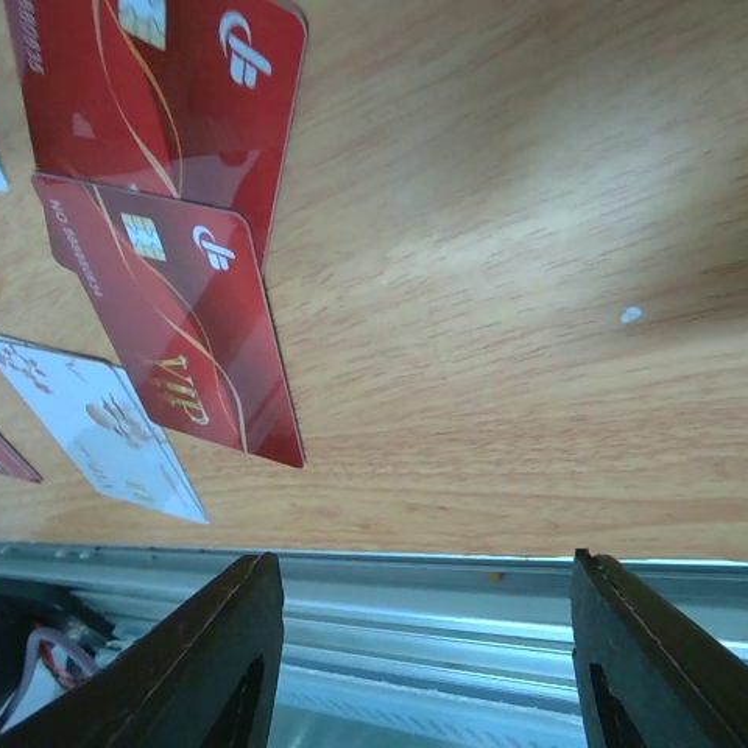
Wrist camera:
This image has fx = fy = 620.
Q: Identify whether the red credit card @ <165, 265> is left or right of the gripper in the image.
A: Left.
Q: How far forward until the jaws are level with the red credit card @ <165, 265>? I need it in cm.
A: About 6.3 cm.
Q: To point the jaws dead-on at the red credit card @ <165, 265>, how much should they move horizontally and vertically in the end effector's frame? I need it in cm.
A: Left by 5.9 cm and up by 3.3 cm.
